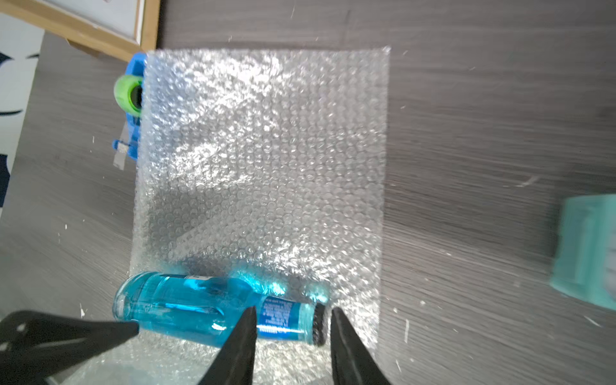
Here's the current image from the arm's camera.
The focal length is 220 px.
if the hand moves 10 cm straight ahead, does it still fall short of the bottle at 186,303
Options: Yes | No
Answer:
No
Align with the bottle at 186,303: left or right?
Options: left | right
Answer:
left
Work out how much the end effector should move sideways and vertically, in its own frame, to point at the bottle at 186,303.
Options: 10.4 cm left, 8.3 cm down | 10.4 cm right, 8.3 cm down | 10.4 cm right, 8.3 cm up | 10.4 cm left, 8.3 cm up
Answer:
10.4 cm left, 8.3 cm down
